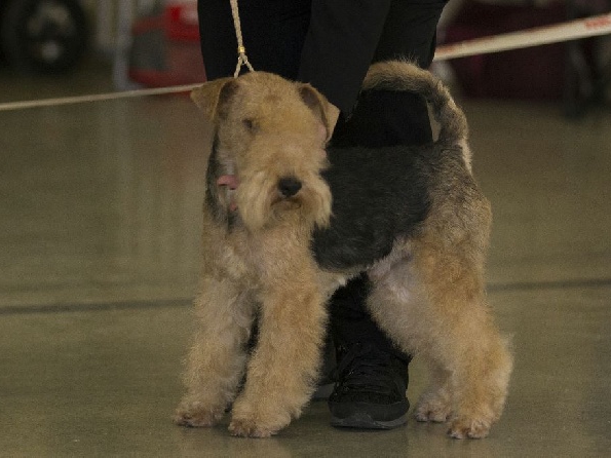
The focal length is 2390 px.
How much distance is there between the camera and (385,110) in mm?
5519

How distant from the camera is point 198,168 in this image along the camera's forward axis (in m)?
11.5

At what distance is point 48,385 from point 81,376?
15cm

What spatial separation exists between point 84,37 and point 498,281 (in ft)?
33.5

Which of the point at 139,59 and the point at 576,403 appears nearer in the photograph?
the point at 576,403

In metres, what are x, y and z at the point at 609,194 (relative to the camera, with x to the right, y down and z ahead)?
(1.33, -0.15, 10.44)

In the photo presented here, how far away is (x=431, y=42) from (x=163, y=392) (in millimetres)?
1045

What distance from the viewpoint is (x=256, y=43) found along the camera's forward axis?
536cm

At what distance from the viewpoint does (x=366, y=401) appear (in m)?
5.22

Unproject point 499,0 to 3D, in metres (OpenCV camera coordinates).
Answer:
(1.45, -1.71, 17.85)

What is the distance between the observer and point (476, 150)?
12.7 meters

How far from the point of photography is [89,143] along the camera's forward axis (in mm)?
12673

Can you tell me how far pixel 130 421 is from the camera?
17.1ft

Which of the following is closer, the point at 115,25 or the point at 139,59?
the point at 139,59

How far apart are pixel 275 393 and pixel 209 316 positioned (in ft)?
0.81

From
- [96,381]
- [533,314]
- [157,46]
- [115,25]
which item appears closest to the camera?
[96,381]

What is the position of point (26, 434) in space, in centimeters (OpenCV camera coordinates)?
(-59, 44, 506)

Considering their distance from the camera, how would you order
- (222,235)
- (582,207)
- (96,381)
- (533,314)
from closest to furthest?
1. (222,235)
2. (96,381)
3. (533,314)
4. (582,207)

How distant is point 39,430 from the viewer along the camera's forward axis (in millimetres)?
5105

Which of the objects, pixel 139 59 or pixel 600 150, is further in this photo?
pixel 139 59

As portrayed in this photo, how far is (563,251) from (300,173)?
14.2ft

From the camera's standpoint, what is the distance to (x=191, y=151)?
41.0 ft

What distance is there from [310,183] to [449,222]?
2.49 ft
